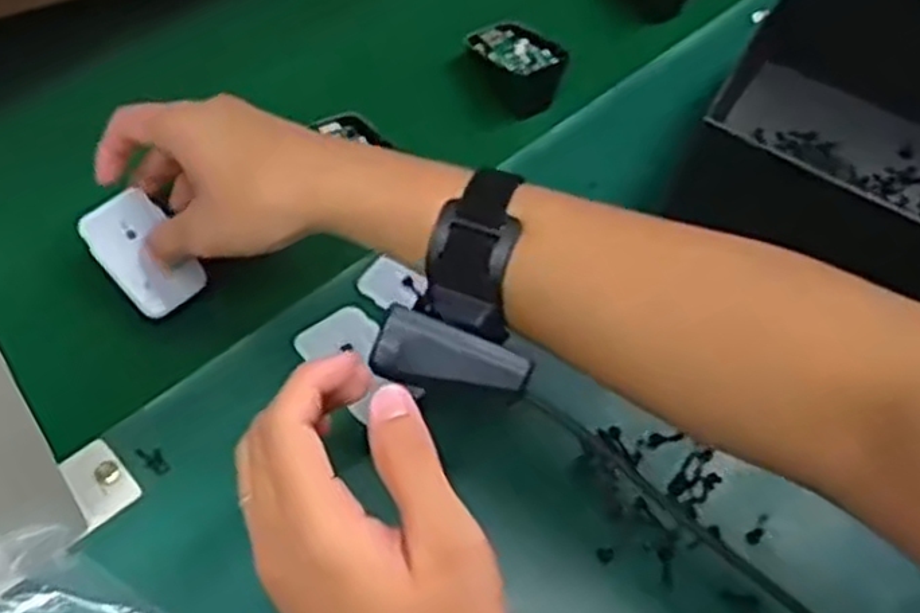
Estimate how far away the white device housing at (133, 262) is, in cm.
52.2
